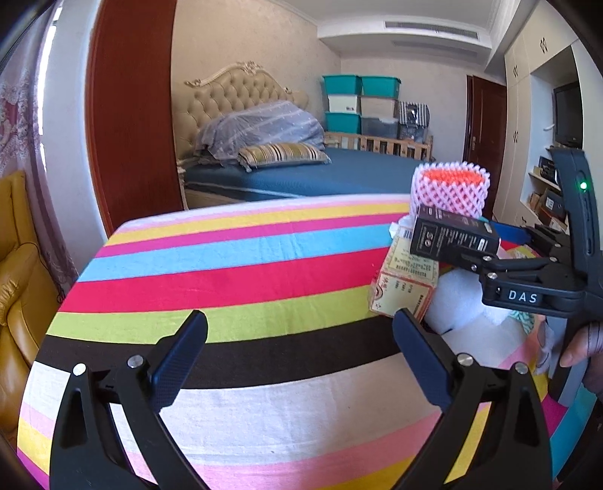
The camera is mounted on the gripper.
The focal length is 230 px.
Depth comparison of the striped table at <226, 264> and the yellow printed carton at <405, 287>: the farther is the striped table.
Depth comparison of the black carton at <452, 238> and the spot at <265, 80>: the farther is the spot at <265, 80>.
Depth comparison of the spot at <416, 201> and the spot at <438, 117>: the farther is the spot at <438, 117>.
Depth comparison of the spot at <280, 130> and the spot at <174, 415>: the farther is the spot at <280, 130>.
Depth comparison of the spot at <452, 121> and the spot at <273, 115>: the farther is the spot at <452, 121>.
